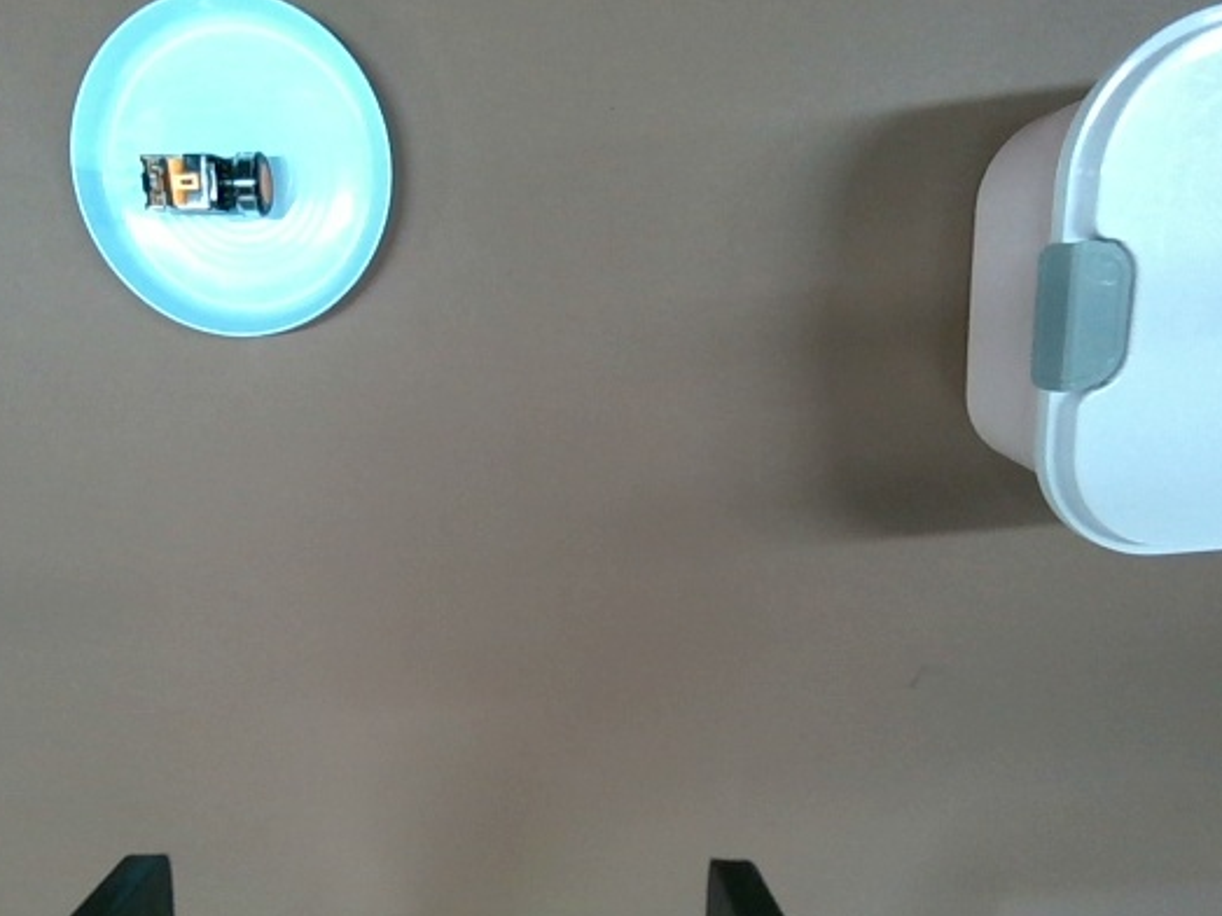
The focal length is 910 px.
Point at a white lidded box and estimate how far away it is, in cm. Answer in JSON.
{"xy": [1148, 347], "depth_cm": 40.4}
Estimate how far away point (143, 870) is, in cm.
14.0
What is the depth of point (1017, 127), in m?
0.514
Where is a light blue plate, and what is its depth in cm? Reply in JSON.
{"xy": [328, 253], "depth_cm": 53.7}
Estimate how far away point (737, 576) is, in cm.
60.3
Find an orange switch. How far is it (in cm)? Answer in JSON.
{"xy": [211, 181], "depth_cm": 49.9}
